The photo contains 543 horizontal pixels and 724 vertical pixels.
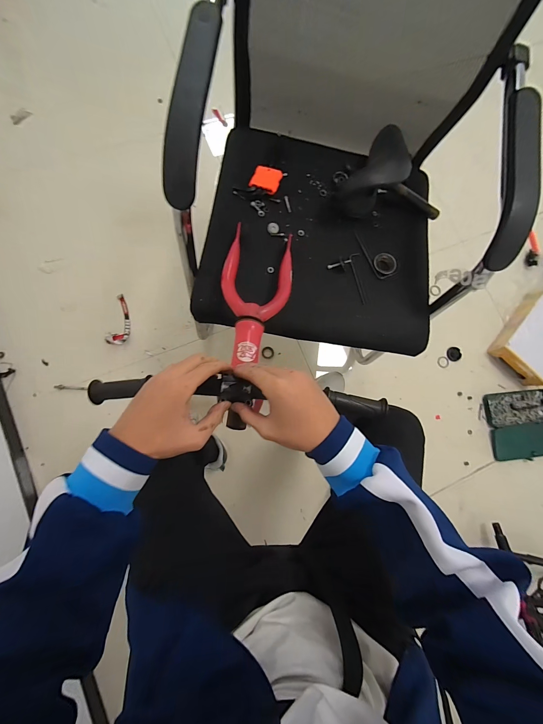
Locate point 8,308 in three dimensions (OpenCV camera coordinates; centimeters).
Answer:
(-83.7, -17.0, 91.9)

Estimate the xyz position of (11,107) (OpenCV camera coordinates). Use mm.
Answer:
(-957, -934, 1060)

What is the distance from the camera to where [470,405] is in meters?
1.059

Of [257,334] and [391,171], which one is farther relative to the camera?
[391,171]

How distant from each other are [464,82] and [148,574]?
971 mm

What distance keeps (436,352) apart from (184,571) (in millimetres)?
1063

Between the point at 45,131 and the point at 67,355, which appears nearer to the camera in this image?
the point at 67,355

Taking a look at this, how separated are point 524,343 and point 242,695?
1.256 metres

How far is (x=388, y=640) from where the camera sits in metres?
0.395

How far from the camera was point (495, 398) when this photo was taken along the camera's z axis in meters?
1.060

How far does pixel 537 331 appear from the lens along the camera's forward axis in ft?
3.389

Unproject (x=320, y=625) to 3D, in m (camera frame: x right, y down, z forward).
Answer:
(0.064, 0.345, 0.378)

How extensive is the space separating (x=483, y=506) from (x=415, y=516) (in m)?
1.008

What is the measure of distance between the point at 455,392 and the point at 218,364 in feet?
3.406

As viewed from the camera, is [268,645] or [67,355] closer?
[268,645]

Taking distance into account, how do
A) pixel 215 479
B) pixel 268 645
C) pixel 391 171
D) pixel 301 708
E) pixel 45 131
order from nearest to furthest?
1. pixel 301 708
2. pixel 268 645
3. pixel 391 171
4. pixel 215 479
5. pixel 45 131

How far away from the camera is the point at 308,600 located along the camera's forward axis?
1.326 ft

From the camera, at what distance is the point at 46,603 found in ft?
0.819

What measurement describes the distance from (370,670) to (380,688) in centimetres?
1.8

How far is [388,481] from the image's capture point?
276mm

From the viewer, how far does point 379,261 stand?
585mm

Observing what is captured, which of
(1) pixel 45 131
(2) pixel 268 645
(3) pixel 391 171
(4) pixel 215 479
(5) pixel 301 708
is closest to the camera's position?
(5) pixel 301 708

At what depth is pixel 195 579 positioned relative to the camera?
39.0 cm
